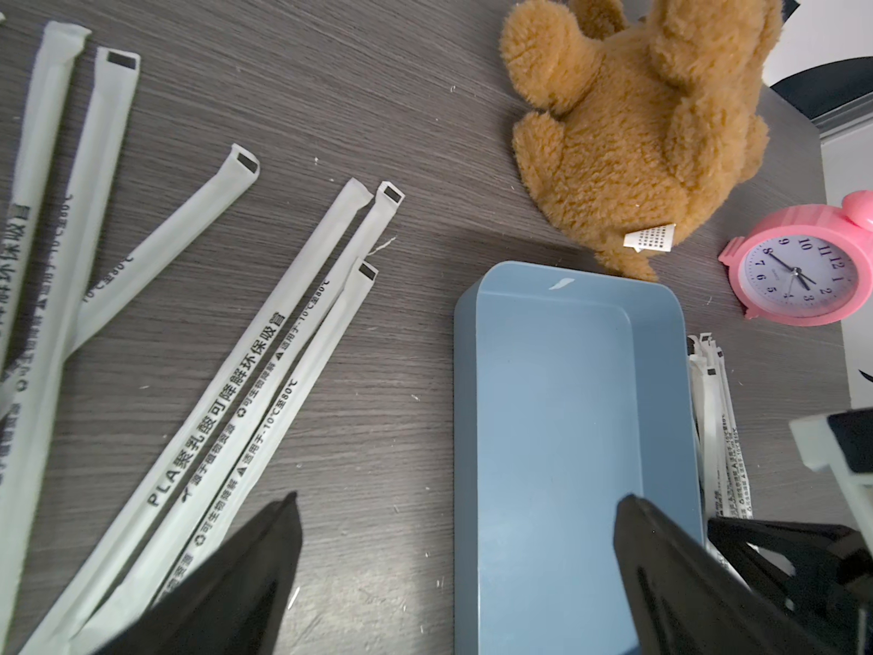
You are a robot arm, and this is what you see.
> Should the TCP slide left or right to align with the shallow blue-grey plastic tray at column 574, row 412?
right
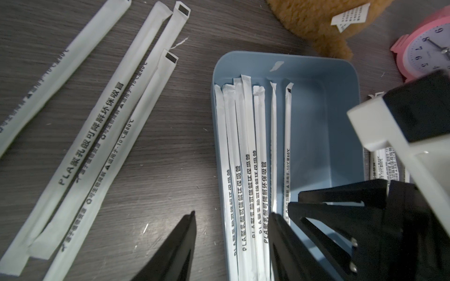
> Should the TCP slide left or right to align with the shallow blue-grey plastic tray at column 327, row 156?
right
